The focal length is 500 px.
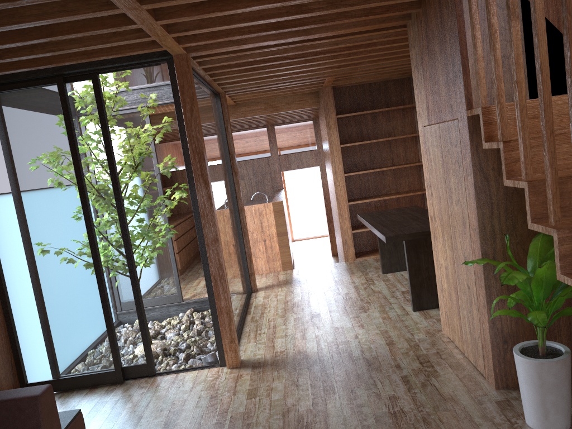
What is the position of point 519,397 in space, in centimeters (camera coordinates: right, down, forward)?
(124, 99, 272)

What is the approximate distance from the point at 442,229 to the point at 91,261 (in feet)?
8.29

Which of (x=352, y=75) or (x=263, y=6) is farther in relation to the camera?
(x=352, y=75)

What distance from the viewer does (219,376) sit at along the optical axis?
3587 mm

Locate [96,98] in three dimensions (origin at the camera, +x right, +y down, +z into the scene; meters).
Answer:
(-1.40, -0.85, 3.51)

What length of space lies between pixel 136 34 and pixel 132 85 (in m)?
2.77

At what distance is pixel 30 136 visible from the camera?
351cm

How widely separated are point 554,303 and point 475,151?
2.88ft

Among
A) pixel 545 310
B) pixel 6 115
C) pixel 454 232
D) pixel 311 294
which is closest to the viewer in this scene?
pixel 545 310

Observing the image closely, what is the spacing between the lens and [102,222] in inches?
143

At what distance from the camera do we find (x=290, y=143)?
29.3 ft

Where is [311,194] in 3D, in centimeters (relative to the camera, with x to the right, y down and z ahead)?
(40, -53, 1121)

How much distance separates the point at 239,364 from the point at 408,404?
1.37 m

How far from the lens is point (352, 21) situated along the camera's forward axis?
3.22 meters

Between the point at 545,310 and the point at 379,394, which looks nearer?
the point at 545,310

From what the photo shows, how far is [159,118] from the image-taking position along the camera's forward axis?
6.76m

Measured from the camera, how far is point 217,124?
508 cm

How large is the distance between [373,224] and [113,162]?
8.12 ft

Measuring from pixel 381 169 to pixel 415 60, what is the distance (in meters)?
3.06

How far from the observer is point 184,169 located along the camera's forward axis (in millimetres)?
8946

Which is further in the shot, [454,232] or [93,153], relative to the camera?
[93,153]

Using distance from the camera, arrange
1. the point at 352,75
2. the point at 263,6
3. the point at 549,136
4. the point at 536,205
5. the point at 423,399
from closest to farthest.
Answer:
the point at 549,136, the point at 536,205, the point at 263,6, the point at 423,399, the point at 352,75

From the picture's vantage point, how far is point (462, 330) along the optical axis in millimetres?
3296
